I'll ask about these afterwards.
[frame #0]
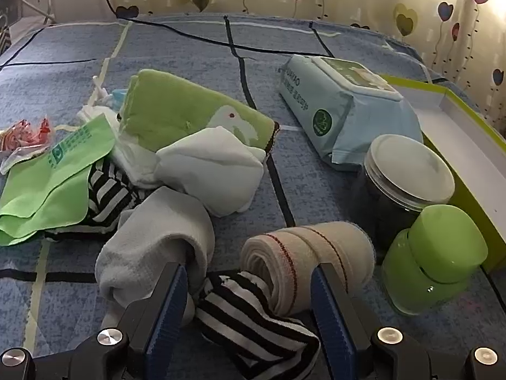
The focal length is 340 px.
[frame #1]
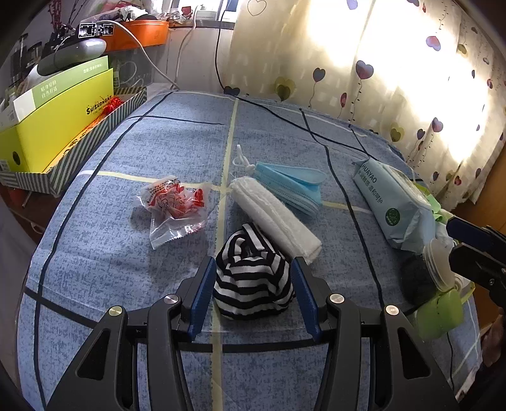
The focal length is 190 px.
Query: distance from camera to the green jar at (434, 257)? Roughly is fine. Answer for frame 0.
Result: 16 cm.
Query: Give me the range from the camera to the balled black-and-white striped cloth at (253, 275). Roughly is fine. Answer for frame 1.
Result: 13 cm.
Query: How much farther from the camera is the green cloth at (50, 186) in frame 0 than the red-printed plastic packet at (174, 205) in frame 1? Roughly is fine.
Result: 5 cm.
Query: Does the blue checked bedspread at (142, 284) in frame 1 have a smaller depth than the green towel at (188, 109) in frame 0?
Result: Yes.
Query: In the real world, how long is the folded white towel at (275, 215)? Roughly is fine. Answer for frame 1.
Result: 10 cm.
